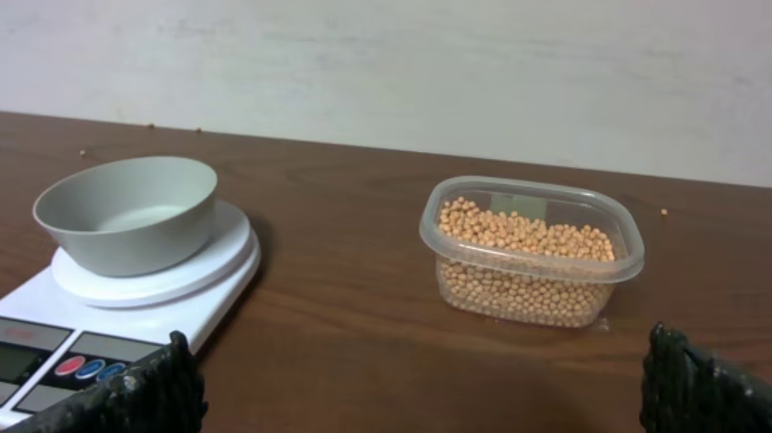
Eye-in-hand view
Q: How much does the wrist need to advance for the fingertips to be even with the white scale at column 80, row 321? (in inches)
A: 6.6 in
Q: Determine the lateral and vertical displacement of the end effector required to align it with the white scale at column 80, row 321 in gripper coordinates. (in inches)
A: 8.8 in to the left, 4.4 in down
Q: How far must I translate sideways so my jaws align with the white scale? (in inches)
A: 8.8 in to the left
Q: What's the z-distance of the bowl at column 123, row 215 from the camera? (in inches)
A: 14.5 in
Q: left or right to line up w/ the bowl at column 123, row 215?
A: Left
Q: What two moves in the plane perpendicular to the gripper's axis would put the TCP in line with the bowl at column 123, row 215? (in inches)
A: 9.5 in to the left, 3.0 in down
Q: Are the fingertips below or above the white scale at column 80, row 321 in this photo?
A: Below
